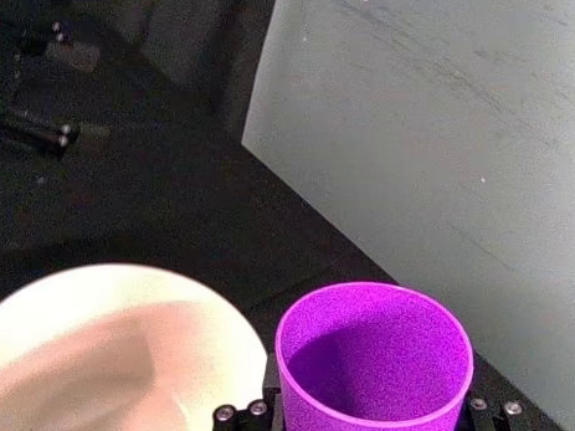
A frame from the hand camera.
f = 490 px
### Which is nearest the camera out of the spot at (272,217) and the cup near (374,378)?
the cup near (374,378)

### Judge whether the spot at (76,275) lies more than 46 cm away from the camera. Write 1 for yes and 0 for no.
0

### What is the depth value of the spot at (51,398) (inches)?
10.8 in

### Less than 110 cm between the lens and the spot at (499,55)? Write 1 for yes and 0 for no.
1

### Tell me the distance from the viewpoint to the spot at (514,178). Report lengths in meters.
0.670 m

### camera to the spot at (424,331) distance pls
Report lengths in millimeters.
149 mm

